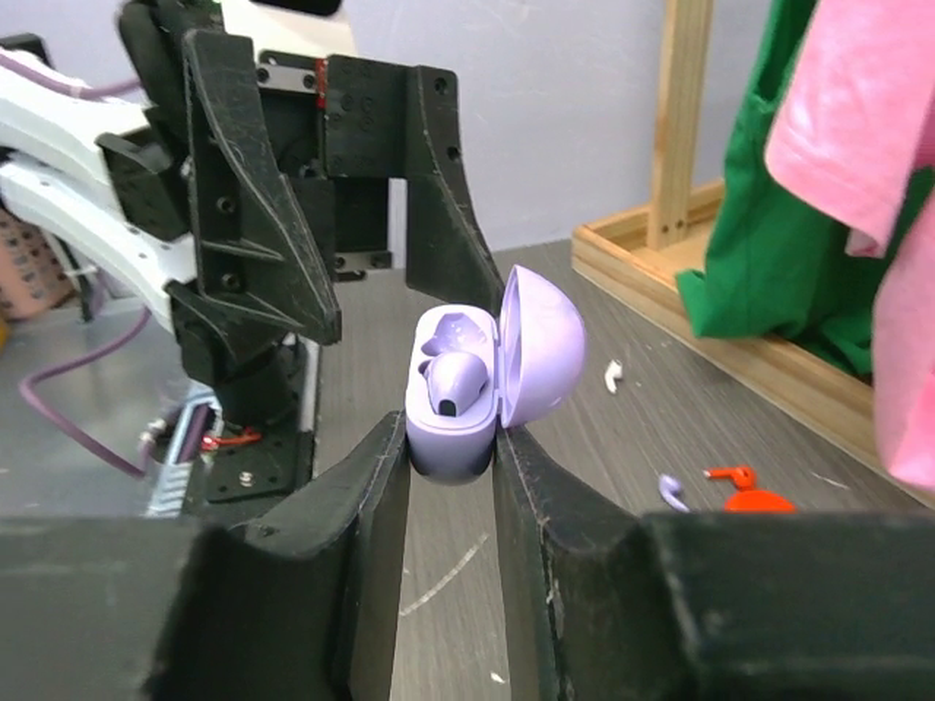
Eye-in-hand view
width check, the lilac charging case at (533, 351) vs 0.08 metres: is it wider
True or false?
False.
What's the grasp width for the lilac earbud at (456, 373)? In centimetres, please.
1.4 centimetres.
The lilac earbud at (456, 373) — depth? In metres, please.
0.123 metres.
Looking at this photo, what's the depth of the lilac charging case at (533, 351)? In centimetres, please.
11.7 centimetres.
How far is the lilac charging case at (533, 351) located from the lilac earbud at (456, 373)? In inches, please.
0.7 inches.
